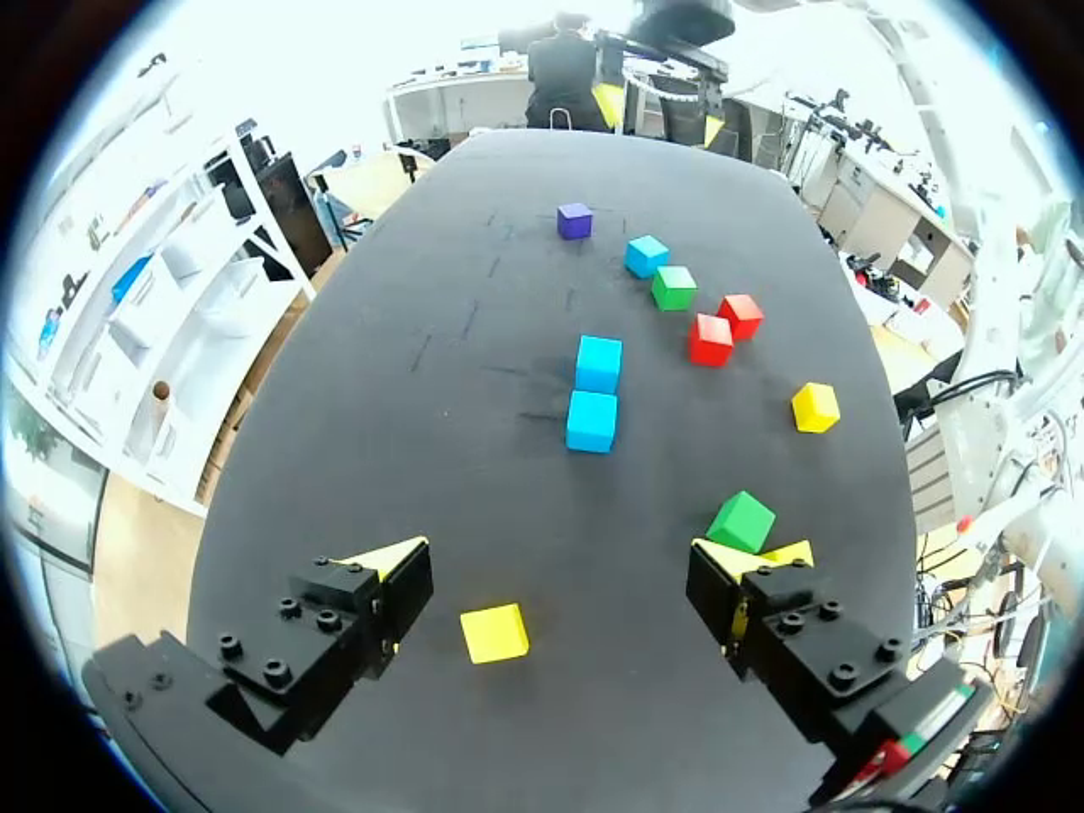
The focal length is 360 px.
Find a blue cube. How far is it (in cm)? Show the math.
Pixel: (593, 414)
Edge pixels: (587, 452), (596, 393)
Size in pixels = sqrt((596 - 587)^2 + (452 - 393)^2) = 60 px
True size: about 3.9 cm
Distance from the camera = focal length * true size / size in pixels = 360 * 3.9 / 60 = 23.4 cm
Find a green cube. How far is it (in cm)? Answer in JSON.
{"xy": [742, 520], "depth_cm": 19.3}
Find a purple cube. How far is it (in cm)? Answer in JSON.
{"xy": [573, 215], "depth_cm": 34.0}
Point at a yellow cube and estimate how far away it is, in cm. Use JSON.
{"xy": [495, 630], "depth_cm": 16.5}
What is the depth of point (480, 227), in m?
0.381
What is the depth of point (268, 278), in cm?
119.7
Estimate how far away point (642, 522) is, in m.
0.224
